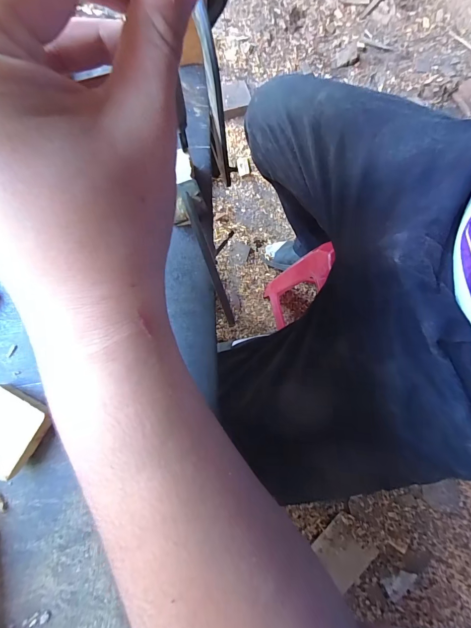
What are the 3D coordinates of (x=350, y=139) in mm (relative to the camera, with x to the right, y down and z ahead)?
(160, -245, 425)

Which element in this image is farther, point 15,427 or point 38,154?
point 15,427

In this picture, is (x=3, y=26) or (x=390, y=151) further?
(x=390, y=151)

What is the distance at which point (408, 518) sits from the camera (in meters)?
0.788

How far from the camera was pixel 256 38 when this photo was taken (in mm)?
1076

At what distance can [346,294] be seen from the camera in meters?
0.385

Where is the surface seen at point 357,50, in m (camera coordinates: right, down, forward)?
(0.429, -0.930, 1.051)

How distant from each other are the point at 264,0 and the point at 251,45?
0.683 feet

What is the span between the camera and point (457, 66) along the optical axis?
1.040 meters

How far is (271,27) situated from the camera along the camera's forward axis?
108.0 centimetres

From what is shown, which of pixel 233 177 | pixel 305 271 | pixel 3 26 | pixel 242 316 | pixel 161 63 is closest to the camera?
pixel 3 26

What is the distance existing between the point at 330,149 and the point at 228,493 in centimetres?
45.7

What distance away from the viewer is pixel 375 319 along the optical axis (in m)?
0.359

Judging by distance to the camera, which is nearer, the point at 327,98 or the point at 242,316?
the point at 327,98

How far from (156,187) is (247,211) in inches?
37.03

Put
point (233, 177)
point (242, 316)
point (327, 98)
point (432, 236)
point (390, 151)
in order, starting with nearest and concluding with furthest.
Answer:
point (432, 236) → point (390, 151) → point (327, 98) → point (242, 316) → point (233, 177)

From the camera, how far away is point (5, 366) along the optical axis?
0.189 m

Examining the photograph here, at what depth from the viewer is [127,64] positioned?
0.095 meters

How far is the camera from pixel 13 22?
0.070m

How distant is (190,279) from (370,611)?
3.053ft

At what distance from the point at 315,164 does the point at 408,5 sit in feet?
4.138

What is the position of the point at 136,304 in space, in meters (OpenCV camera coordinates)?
(-0.032, -0.004, 0.101)

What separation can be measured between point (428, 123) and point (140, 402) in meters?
0.496
